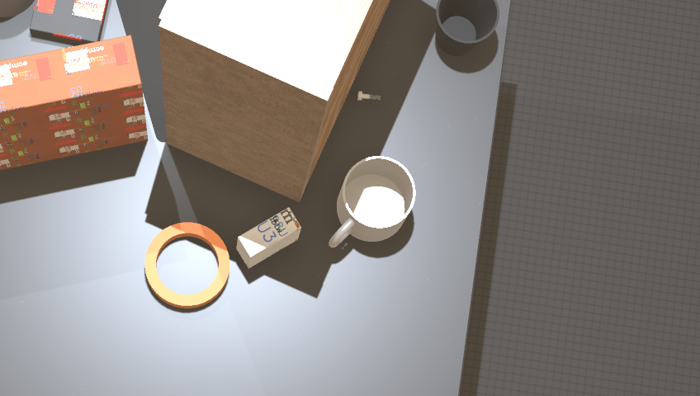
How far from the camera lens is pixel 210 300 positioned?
7.670 feet

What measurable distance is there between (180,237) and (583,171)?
109.7 centimetres

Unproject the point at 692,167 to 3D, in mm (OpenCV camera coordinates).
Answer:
(585, -53, 3287)

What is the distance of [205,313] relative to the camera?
2346mm

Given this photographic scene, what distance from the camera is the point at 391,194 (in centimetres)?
238.8

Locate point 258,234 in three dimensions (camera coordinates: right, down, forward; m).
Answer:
(-0.108, 0.044, 2.279)

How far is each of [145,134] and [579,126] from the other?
1.14 metres

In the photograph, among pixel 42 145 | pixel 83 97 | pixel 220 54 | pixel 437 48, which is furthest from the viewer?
pixel 437 48

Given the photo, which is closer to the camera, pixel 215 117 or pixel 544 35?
pixel 215 117

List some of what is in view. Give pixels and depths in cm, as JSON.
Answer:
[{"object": "mug", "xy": [374, 200], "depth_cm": 238.5}, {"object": "box", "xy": [268, 238], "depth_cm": 227.9}]

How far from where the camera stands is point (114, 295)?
234.1cm

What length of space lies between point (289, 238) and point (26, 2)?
0.44m

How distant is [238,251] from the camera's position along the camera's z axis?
2350 millimetres

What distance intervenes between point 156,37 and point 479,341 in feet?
3.34

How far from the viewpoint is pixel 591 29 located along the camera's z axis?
332.0 cm

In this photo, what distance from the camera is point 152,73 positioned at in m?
2.40

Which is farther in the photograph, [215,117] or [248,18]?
[215,117]

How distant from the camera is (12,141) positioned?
2228mm
